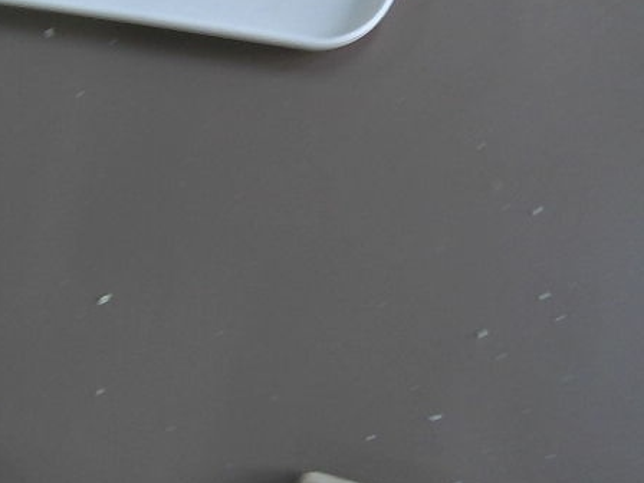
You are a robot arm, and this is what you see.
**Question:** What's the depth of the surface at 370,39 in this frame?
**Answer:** ~314 millimeters

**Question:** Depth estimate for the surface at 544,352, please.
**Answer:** ~293 millimeters

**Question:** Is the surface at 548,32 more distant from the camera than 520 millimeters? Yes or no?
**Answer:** no

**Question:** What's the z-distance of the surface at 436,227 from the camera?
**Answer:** ~303 millimeters

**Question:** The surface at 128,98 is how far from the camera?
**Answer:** ~321 millimeters

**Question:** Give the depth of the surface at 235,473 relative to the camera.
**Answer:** ~297 millimeters

